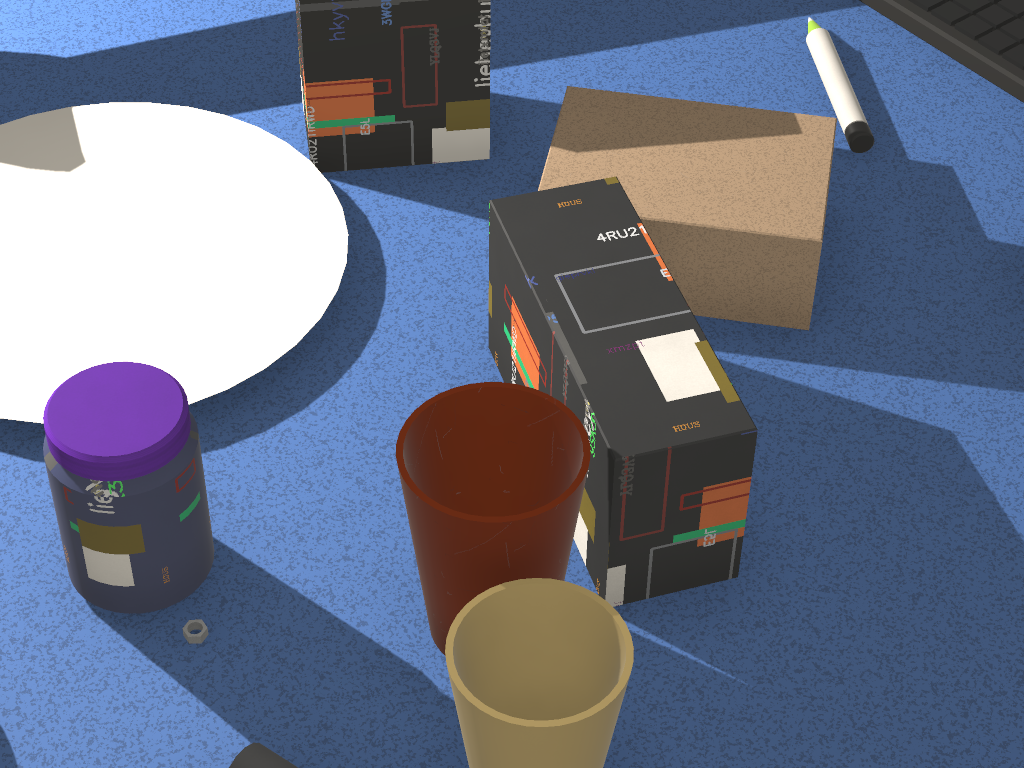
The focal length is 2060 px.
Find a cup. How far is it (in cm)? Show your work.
Location: (538, 675)
Opposite edges: (448, 673), (630, 673)
Size in the image = 630 - 448 = 182 px
True size ≈ 7.0 cm
Depth = focal length × true size / size in the image = 2060 × 7.0 / 182 = 79.2 cm
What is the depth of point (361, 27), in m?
1.09
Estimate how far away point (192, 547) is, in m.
0.91
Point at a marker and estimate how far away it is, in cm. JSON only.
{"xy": [839, 89], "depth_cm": 119.4}
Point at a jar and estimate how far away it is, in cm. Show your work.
Location: (128, 487)
Opposite edges: (107, 363), (149, 611)
Size in the image = √((149 - 107)² + (611 - 363)²) = 252 px
True size ≈ 11.4 cm
Depth = focal length × true size / size in the image = 2060 × 11.4 / 252 = 93.2 cm
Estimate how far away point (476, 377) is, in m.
1.04
